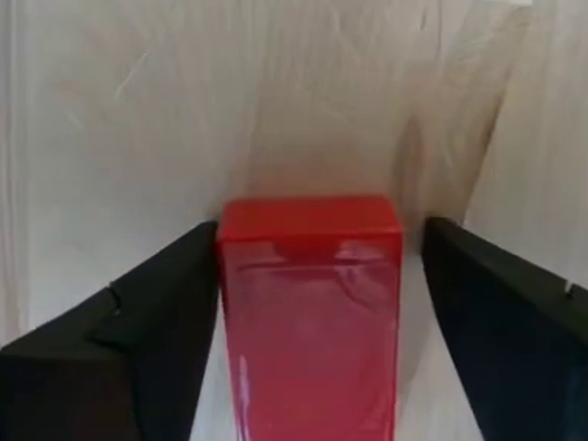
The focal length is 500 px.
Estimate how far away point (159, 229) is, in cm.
10.4
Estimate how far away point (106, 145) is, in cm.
9.7
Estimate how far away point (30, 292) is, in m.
0.11
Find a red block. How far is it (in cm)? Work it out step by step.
Position in the image: (309, 249)
Edges: (225, 319), (397, 319)
Span in pixels = 397 - 225 = 172 px
Real span: about 3.2 cm
Distance from the camera = focal length * real span / span in pixels = 500 * 3.2 / 172 = 9.3 cm
